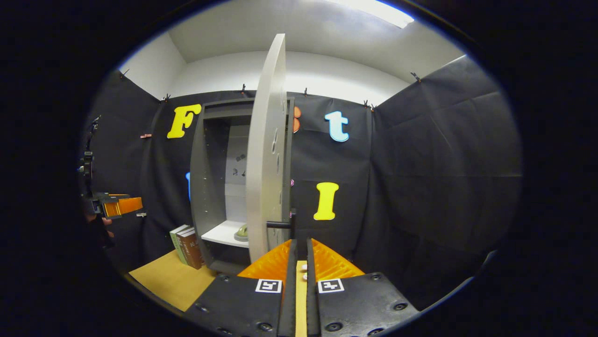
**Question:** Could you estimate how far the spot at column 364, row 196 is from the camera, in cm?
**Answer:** 113.4 centimetres

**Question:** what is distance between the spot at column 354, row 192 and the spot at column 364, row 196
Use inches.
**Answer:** 4.5 inches

